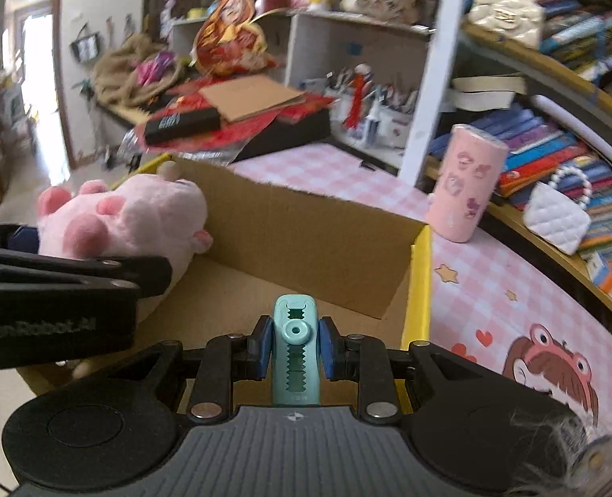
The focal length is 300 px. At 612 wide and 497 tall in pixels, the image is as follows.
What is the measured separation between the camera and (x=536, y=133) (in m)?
0.40

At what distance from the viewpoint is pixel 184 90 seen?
722mm

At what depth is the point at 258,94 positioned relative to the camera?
63.4cm

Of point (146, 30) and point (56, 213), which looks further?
point (146, 30)

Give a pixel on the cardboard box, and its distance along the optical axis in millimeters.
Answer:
(304, 227), 253 millimeters

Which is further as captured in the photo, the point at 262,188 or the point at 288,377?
the point at 262,188

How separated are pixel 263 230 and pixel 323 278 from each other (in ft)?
0.24

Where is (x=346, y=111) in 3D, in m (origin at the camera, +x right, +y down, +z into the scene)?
(0.107, -0.352, 0.706)

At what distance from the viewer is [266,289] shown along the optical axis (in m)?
0.30

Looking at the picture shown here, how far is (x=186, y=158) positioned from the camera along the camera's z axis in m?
0.25

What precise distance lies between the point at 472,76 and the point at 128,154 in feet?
2.36

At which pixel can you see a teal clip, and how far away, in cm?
(295,339), 11.7 cm

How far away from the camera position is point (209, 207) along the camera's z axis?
0.27m

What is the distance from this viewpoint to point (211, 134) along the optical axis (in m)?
0.53

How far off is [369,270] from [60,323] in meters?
0.24

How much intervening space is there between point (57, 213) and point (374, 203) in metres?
0.43

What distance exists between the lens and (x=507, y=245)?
460mm

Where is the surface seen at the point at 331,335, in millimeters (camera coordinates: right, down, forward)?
(9, 32, 106)

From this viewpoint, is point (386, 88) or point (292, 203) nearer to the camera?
point (292, 203)
